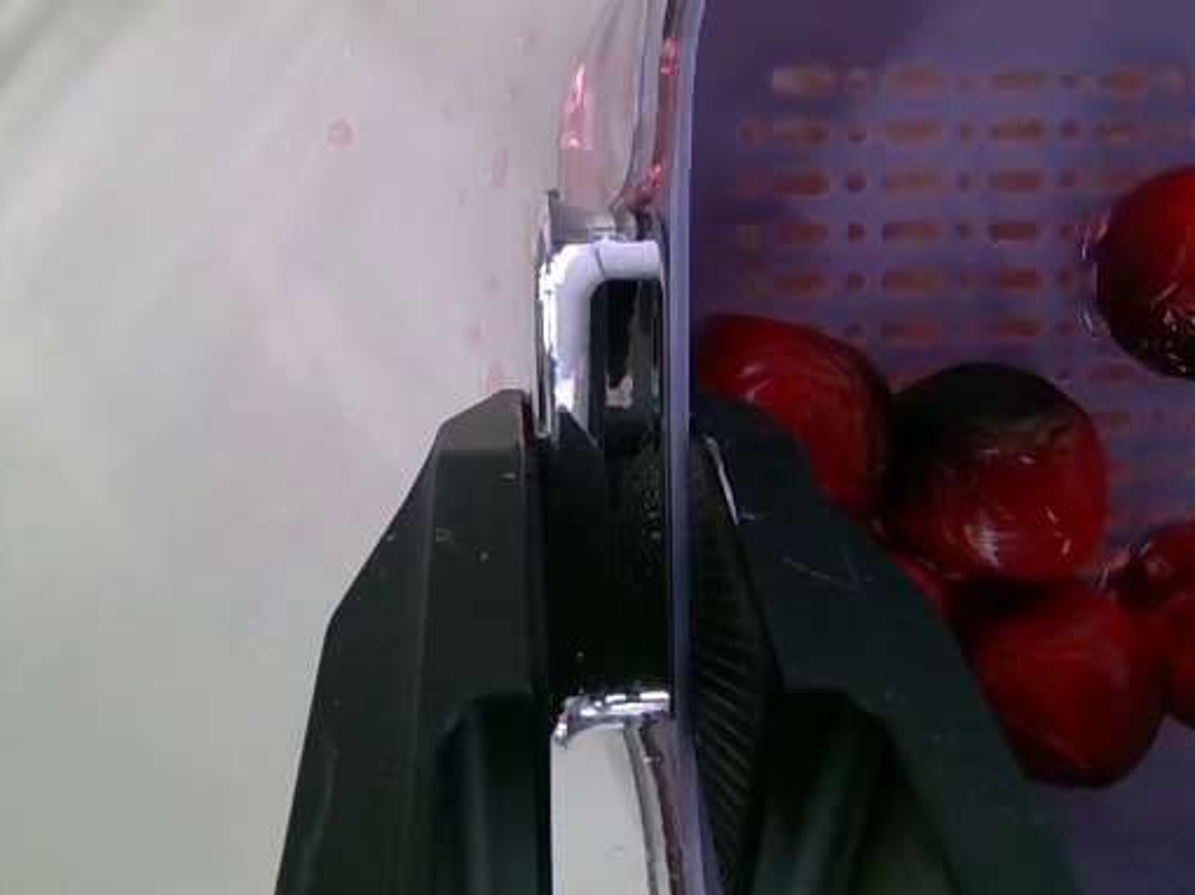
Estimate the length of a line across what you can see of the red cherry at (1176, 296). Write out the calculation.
Actual size ≈ 3.0 cm
Edges: (1176, 169), (1176, 376)
Apparent size = 376 − 169 = 207 px
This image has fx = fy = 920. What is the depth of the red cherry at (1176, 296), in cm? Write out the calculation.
Distance = focal length × actual size / apparent size = 920 × 3.0 / 207 = 13.3 cm
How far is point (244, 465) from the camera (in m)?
0.147
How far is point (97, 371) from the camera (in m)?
0.143
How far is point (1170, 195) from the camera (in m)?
0.130
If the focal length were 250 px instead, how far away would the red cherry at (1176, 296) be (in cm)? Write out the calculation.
Distance = focal length × actual size / apparent size = 250 × 3.0 / 207 = 3.6 cm
